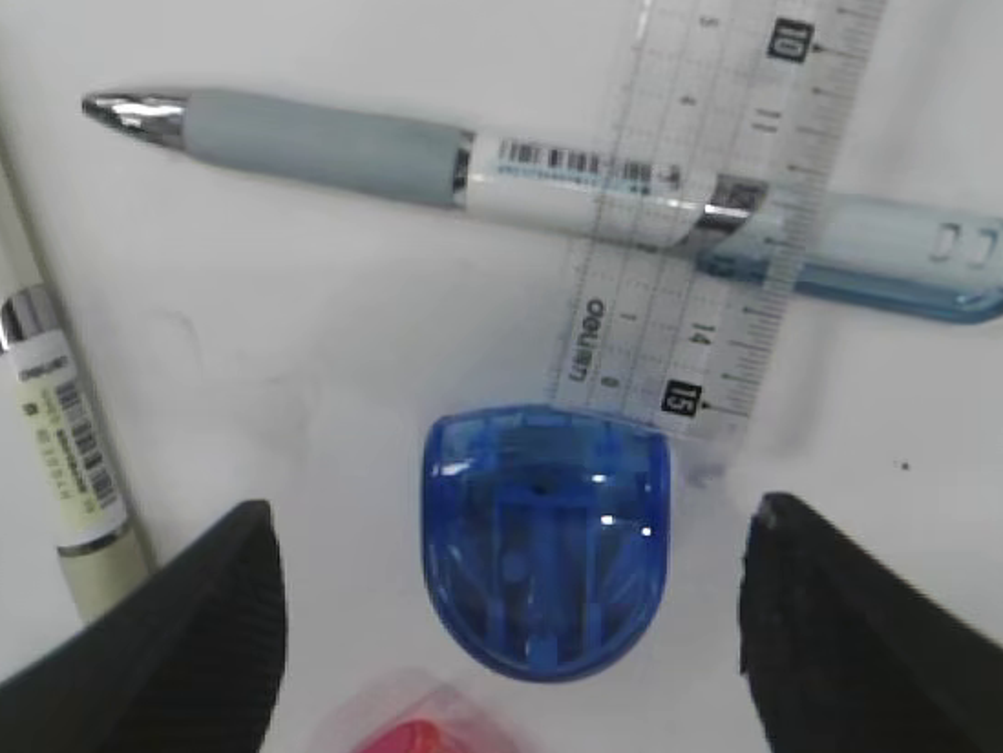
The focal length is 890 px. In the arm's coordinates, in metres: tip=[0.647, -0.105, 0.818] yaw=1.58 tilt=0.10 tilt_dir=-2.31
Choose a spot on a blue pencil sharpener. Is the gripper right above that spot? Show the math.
Blue pencil sharpener: at (549, 540)
Spot straight below the gripper: (511, 485)
Offset right in the image ≈ 0.006 m
Offset up in the image ≈ -0.008 m
Image right, in the arm's axes = (cos(yaw), sin(yaw)) = (cos(1.58), sin(1.58)) = (-0.009, 1.000)
Image up, in the arm's axes = (-sin(yaw), cos(yaw)) = (-1.000, -0.009)
Move = offset right × image right + offset up × image up = 0.006 × (-0.009, 1.000) + (-0.008) × (-1.000, -0.009) = (0.008, 0.006) m
Target = tip + move = (0.647, -0.105) + (0.008, 0.006) = (0.655, -0.099) m
Distance to move = √(0.008² + 0.006²) = 0.010 m
Lined up (within 0.02 m)? 0.010 < 0.02, so yes
